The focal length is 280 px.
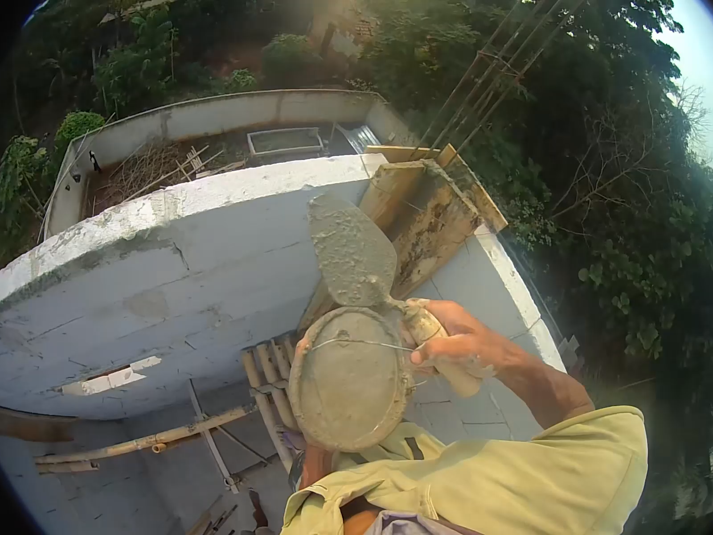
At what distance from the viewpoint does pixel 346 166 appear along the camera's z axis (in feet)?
1.713

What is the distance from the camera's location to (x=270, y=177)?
443 millimetres

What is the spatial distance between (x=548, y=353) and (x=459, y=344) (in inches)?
16.41

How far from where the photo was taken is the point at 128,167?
5.282 m

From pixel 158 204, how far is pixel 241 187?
147mm

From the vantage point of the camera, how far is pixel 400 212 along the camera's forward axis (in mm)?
658

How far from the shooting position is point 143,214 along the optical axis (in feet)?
1.098

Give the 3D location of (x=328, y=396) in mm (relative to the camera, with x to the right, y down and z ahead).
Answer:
(-49, 210, 413)

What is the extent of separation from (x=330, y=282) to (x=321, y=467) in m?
0.427

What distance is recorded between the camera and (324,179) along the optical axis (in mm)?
487

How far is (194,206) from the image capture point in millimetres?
374

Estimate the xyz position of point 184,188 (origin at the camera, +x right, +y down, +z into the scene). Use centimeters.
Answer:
(-28.7, -12.9, 37.7)

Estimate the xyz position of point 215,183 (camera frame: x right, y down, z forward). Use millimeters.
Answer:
(-237, -138, 400)

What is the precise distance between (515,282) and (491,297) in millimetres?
64

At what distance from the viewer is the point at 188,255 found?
17.64 inches

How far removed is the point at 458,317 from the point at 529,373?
120mm

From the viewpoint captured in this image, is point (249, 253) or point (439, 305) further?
point (249, 253)

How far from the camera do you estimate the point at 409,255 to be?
2.361ft

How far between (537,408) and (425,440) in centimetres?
33.2
